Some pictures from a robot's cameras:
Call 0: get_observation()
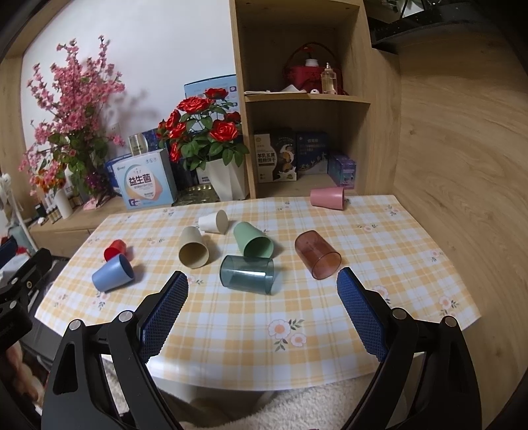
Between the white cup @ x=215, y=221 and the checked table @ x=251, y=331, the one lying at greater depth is the white cup.
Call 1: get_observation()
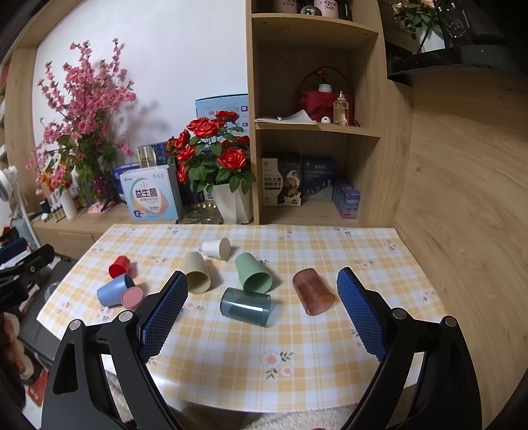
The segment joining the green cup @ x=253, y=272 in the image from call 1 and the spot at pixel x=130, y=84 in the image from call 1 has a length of 1002 mm.
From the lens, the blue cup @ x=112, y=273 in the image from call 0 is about 371 mm away.
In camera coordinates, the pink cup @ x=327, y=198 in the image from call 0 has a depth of 607 mm.
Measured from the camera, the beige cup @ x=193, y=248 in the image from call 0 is 482 mm away.
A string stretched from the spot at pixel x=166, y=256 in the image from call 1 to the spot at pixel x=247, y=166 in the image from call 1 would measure 386 mm.
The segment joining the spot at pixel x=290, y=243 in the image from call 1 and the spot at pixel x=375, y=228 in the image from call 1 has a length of 357 mm.
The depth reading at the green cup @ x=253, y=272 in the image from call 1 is 437 mm.
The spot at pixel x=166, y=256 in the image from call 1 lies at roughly 592 mm from the camera.
